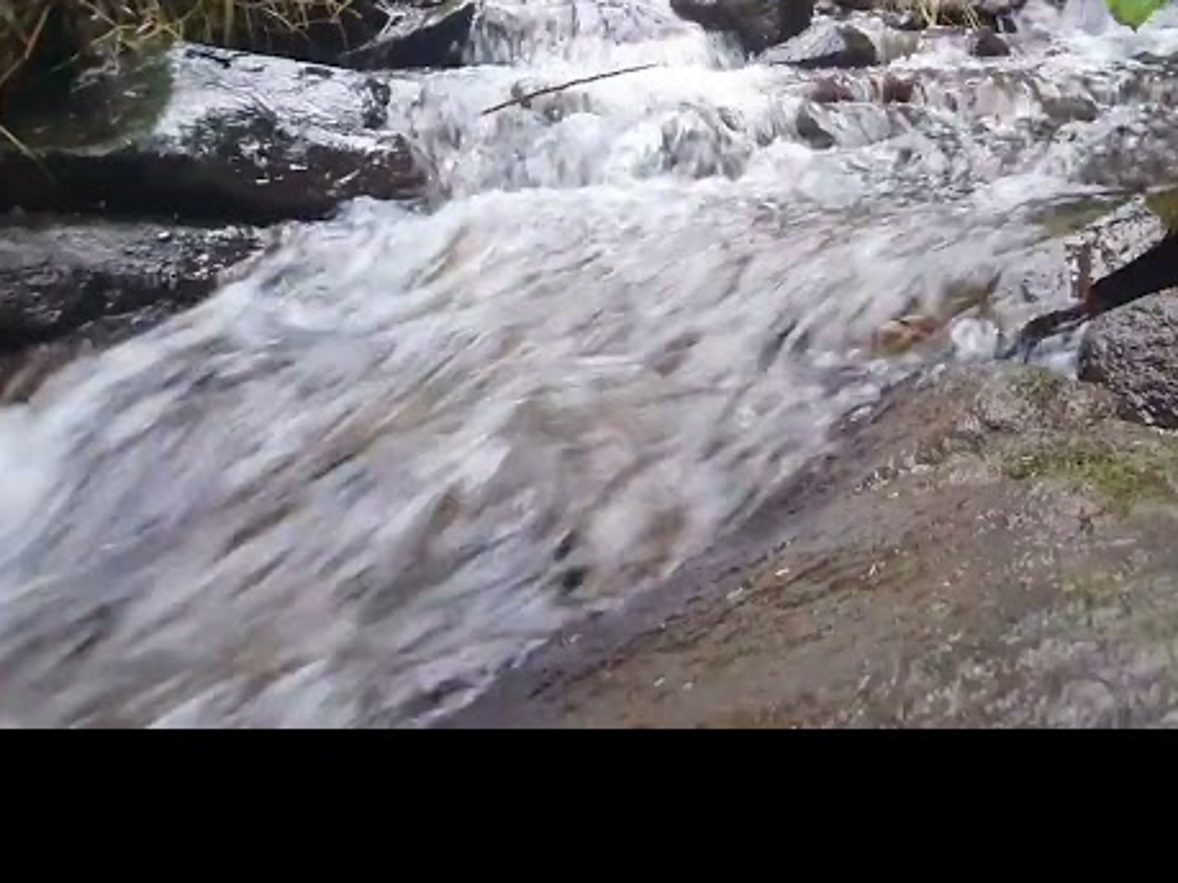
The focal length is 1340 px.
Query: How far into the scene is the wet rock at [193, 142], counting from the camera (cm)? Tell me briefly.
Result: 190 cm from the camera.
